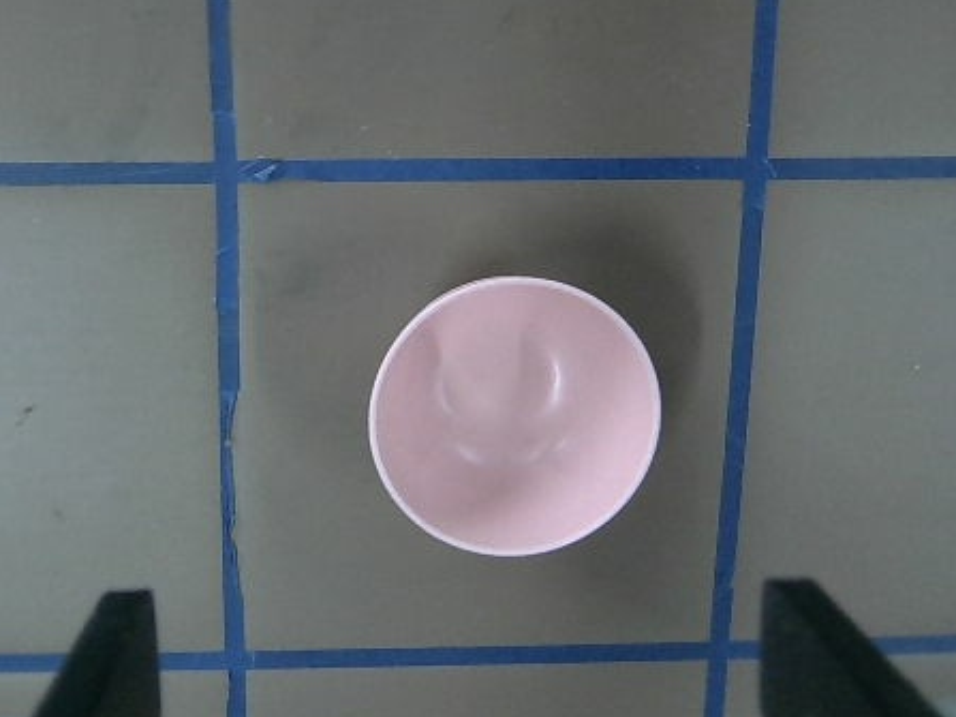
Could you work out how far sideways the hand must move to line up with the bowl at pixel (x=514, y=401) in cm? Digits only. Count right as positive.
+4.8
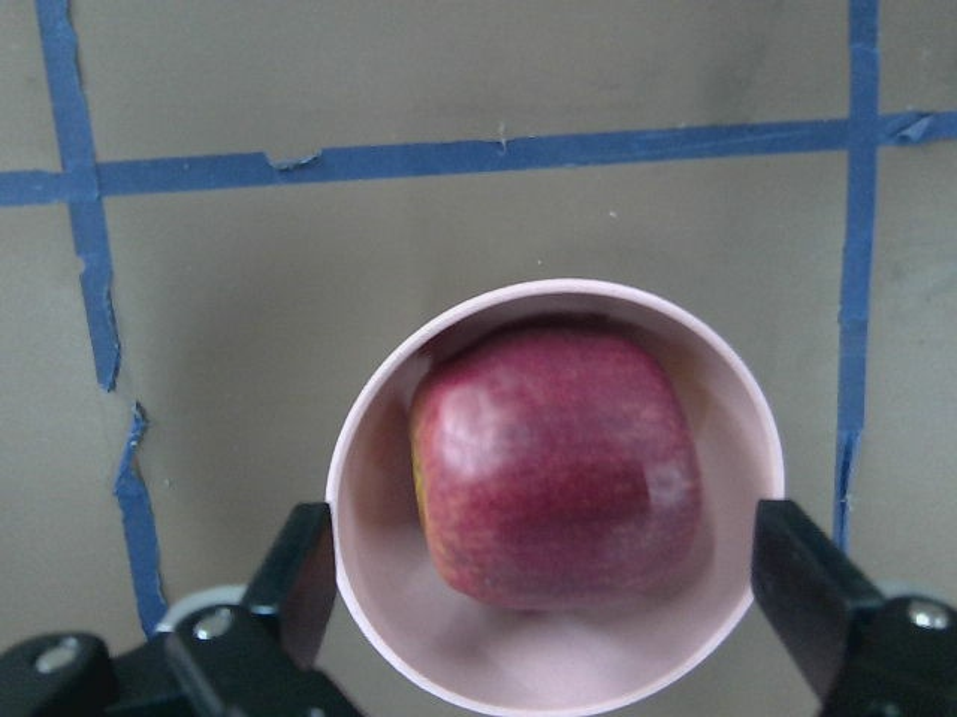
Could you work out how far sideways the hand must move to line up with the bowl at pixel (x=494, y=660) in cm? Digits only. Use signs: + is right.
-1.1
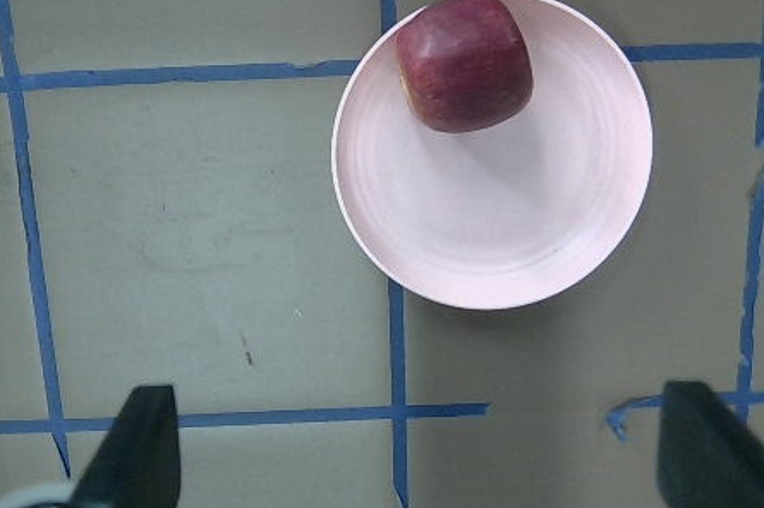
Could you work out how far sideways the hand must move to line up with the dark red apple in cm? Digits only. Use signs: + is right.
+3.9
